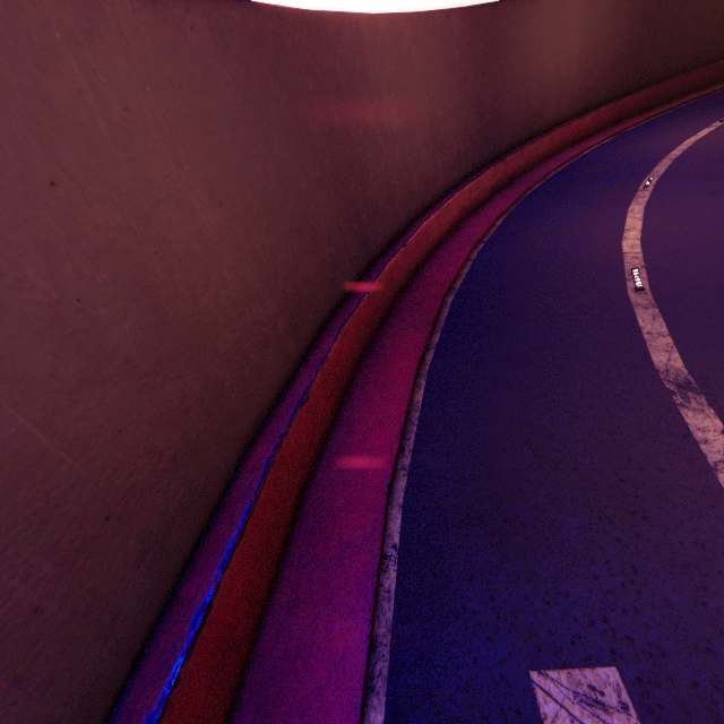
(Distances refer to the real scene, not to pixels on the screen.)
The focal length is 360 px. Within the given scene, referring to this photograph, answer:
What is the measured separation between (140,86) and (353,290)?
6637mm

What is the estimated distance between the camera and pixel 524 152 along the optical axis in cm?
2042

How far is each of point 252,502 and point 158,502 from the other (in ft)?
4.30

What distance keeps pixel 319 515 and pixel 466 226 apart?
46.5 feet

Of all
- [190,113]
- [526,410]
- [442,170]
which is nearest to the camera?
[190,113]

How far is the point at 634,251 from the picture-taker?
10.9 m

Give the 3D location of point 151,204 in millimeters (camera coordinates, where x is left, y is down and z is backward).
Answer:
(2807, -2100, -4816)

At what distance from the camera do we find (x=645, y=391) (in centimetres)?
677

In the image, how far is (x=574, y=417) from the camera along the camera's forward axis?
22.1ft

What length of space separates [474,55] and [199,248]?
1789 cm

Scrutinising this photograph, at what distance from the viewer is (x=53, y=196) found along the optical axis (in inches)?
147

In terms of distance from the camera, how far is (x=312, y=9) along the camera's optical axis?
924 cm

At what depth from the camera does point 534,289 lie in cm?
1071

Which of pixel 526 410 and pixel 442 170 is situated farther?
pixel 442 170

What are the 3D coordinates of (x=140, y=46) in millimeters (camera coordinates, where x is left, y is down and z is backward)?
(2928, -4171, -4793)

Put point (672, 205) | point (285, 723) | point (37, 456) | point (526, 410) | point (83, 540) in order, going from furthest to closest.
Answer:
point (672, 205) → point (526, 410) → point (285, 723) → point (83, 540) → point (37, 456)

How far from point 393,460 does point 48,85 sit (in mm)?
6879

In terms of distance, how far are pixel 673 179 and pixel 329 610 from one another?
760 inches

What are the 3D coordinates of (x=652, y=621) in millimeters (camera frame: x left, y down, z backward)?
(-3375, 3020, -4211)

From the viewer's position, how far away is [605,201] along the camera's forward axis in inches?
571

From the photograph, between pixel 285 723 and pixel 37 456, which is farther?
pixel 285 723

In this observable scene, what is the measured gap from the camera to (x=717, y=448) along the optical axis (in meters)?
5.59
